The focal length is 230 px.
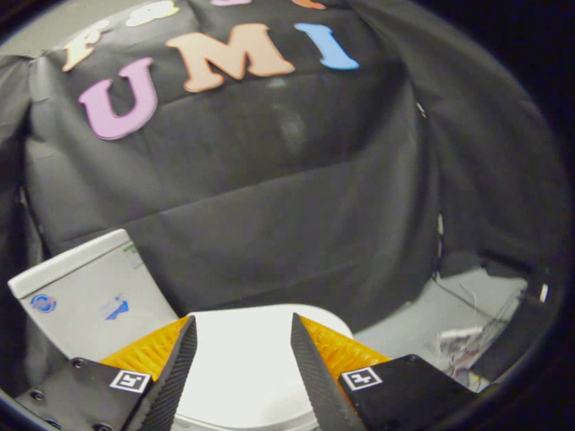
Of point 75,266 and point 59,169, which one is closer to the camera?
point 75,266

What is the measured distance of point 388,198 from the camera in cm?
75.8

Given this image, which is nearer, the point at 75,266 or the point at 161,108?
the point at 75,266

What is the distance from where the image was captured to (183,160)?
0.593 meters

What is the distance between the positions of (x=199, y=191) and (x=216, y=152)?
0.142m

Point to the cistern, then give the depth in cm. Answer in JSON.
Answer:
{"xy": [96, 297], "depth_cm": 26.6}

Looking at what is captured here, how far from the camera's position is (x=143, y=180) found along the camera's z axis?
1.895 ft

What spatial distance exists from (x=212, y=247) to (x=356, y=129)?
0.633m

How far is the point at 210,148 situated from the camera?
599mm

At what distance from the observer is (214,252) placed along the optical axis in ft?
2.165

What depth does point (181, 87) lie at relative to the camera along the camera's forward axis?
0.512m

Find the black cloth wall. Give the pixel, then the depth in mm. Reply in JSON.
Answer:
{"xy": [283, 203], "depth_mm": 680}

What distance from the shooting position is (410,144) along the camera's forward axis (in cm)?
74.2

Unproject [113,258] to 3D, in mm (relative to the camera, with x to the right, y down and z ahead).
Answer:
(-339, 92, 342)

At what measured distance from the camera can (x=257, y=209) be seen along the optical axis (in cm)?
66.5

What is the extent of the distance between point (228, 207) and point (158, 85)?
1.641 ft

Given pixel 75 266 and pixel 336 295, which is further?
pixel 336 295

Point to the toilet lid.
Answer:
[245, 366]

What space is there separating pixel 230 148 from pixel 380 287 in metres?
0.787

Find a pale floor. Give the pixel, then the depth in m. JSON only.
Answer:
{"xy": [421, 321], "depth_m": 0.644}

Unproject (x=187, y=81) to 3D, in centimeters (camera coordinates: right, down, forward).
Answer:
(-26.2, -46.1, 50.7)
